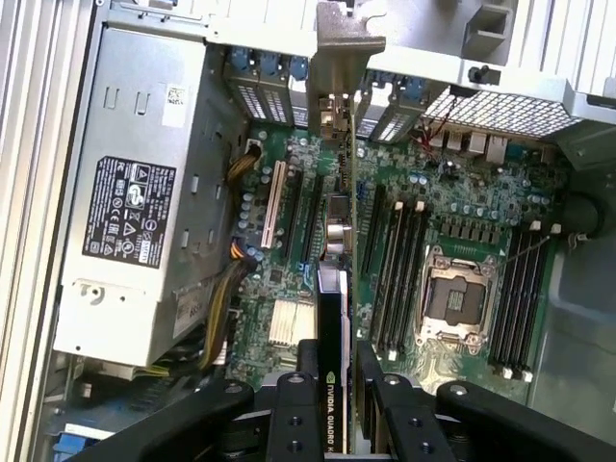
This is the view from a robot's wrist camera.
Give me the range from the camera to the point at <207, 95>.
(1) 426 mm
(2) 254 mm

(2) 254 mm

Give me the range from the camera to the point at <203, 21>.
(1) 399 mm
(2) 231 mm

(2) 231 mm

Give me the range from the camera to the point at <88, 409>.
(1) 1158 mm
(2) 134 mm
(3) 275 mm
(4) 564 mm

(3) 275 mm

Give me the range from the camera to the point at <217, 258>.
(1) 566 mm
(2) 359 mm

(2) 359 mm

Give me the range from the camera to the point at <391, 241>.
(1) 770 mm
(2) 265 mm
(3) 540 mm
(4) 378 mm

(4) 378 mm

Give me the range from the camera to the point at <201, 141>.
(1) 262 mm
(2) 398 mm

(1) 262 mm

